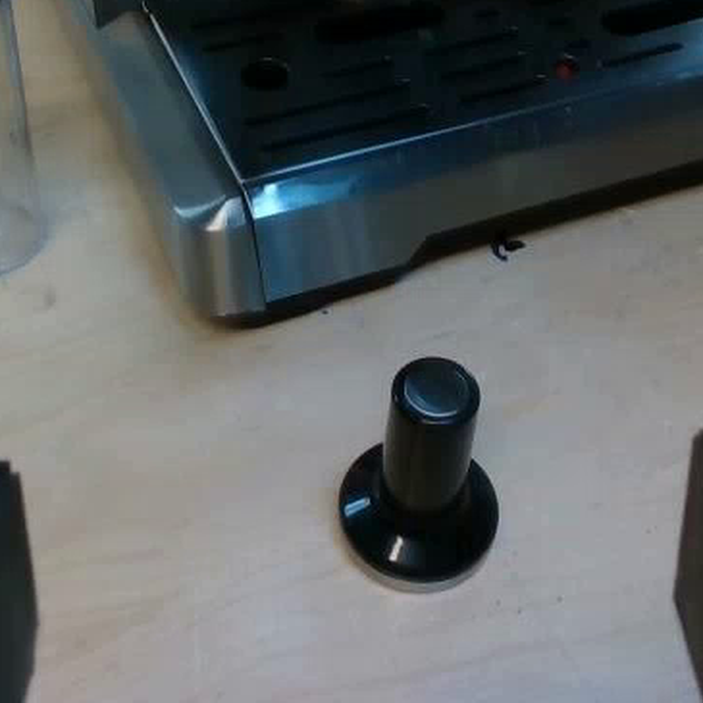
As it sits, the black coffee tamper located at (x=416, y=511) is 0.073 m tall.
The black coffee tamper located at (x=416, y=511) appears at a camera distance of 0.342 m.
